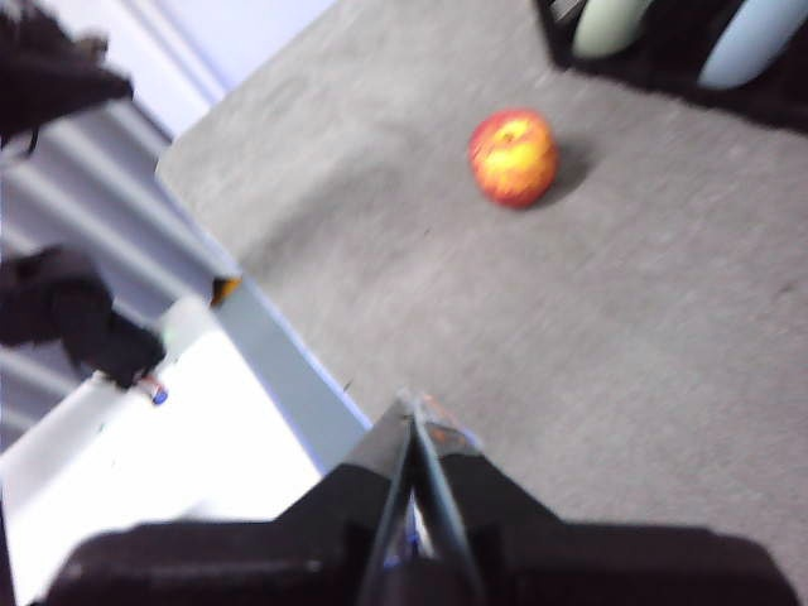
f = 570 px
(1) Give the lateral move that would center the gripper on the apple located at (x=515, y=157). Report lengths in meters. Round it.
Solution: right by 0.08 meters
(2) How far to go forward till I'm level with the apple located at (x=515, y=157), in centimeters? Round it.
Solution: 33 centimeters
